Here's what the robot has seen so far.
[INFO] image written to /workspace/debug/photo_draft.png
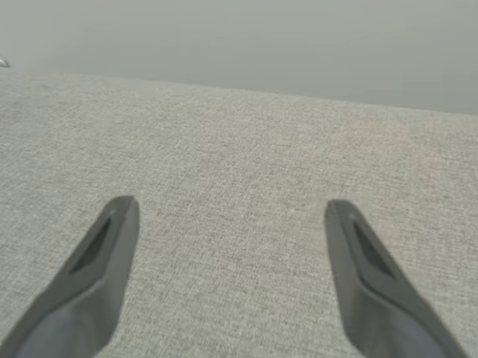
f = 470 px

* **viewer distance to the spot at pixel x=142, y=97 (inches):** 14.0
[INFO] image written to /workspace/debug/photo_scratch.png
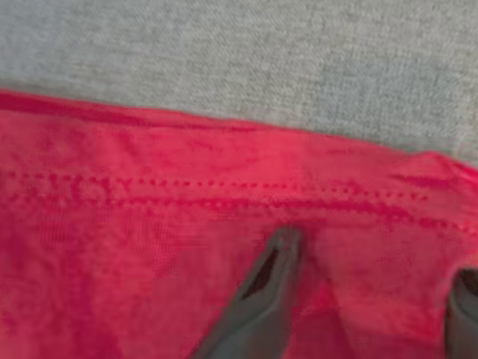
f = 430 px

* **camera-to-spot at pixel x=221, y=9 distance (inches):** 5.2
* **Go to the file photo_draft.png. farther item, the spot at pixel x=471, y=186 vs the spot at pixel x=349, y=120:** spot at pixel x=349, y=120
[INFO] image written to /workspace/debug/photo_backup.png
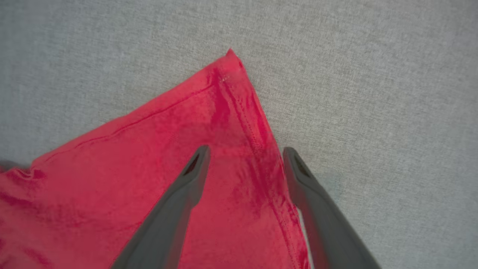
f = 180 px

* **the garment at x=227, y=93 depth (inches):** 5.2
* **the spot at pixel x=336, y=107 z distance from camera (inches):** 5.6
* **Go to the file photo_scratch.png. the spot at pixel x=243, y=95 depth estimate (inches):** 5.0
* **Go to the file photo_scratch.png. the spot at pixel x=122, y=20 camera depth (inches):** 5.6
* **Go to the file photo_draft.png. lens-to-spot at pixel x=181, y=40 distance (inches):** 24.2
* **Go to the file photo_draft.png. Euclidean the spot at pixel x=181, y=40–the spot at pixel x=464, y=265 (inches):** 19.8
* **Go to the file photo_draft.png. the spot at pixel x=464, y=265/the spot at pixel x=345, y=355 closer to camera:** spot at pixel x=345, y=355
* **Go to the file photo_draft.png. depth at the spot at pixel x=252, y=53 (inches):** 22.9
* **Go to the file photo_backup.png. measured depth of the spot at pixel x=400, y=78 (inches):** 5.6
